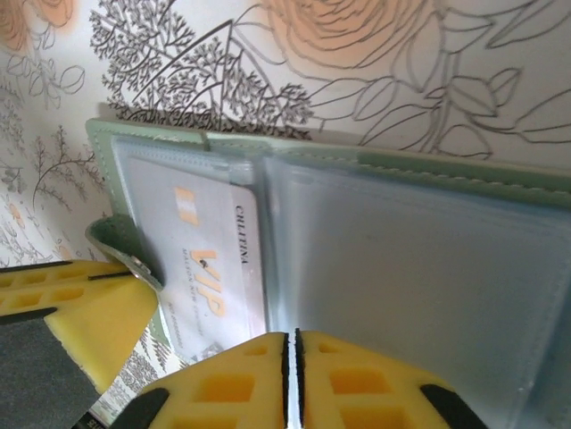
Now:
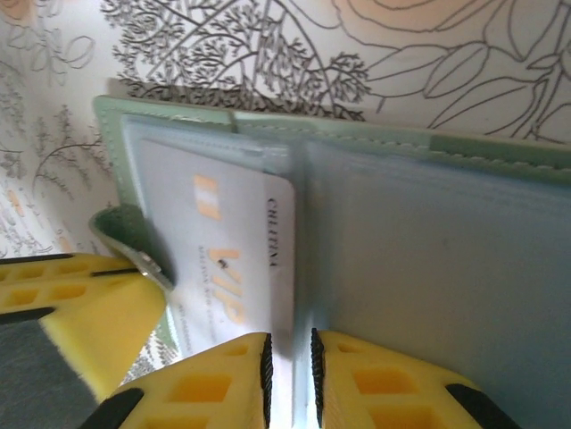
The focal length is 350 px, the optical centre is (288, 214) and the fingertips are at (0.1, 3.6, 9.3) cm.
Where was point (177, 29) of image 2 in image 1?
[155, 62]
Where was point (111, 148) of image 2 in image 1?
[104, 164]
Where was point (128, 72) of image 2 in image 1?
[115, 98]
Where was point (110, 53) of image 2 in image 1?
[99, 81]
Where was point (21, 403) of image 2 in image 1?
[29, 393]
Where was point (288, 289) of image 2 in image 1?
[258, 283]
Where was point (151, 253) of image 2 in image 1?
[141, 257]
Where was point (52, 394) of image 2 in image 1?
[56, 385]
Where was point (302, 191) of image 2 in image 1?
[263, 199]
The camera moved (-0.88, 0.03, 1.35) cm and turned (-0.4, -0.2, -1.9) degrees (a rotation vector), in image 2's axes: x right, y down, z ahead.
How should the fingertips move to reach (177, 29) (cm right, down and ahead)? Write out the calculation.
Match in image 1: (155, 62)
Lens distortion: small
With the camera's turn undone = (155, 62) rotated by (0.4, 0.2, 1.9) degrees = (161, 55)
Shift in y = 55 - 29 = 26 px
Pixels from centre = 55 - 214 = -159 px
Depth = (focal length * move down - pixels from centre * move ahead) / shift = (350 * 0.03 - (-159) * 1.35) / 26 = (10.5 - (-214.65)) / 26 = 225.15 / 26 = 8.7 cm
Right of the camera = (x - centre x) * depth / focal length = (177 - 288) * 8.7 / 350 = -2.8 cm
Down from the camera = (y - centre y) * depth / focal length = (29 - 214) * 8.7 / 350 = -4.6 cm
Offset = (right, down, depth) - fingertips = (-2.8, -4.6, 8.7) - (0.1, 3.6, 9.3) = (-2.9, -8.2, -0.6) cm
Between the fingers? no
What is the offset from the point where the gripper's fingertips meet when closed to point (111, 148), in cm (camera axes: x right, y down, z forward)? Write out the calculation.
Match in image 1: (104, 164)
Lens distortion: small
With the camera's turn undone = (104, 164) rotated by (0.4, 0.2, 1.9) degrees = (107, 156)
Shift in y = 156 - 148 = 8 px, too small to triangulate
Depth by eye ≈ 11.6 cm
Right of the camera = (x - centre x) * depth / focal length = (111 - 288) * 11.6 / 350 = -5.9 cm
Down from the camera = (y - centre y) * depth / focal length = (148 - 214) * 11.6 / 350 = -2.2 cm
Offset = (right, down, depth) - fingertips = (-5.9, -2.2, 11.6) - (0.1, 3.6, 9.3) = (-6.0, -5.8, 2.3) cm
Between the fingers? no
